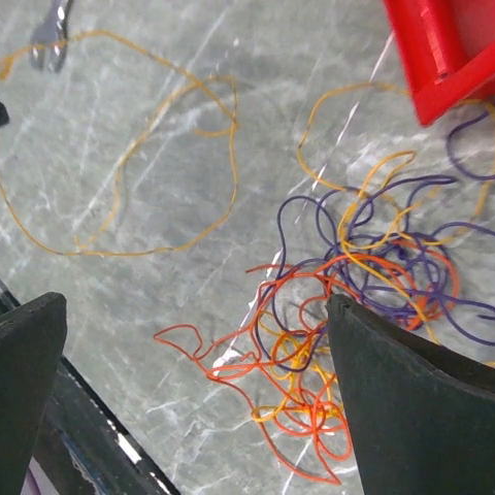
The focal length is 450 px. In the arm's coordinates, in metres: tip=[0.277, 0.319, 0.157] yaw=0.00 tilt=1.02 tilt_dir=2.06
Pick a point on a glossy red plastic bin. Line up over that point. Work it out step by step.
Glossy red plastic bin: at (490, 51)
Where the gripper would land: (354, 273)
Error right in the image ≈ 0.076 m
Error up in the image ≈ 0.089 m
Image right, in the arm's axes = (cos(yaw), sin(yaw)) = (cos(0.00), sin(0.00)) = (1.000, 0.000)
Image up, in the arm's axes = (-sin(yaw), cos(yaw)) = (0.000, 1.000)
Move = error right × image right + error up × image up = 0.076 × (1.000, 0.000) + 0.089 × (0.000, 1.000) = (0.076, 0.089) m
Target = tip + move = (0.277, 0.319) + (0.076, 0.089) = (0.353, 0.408) m
Length of the move = √(0.076² + 0.089²) = 0.117 m
Already lined up (within 0.02 m)? 0.117 ≥ 0.02, so no
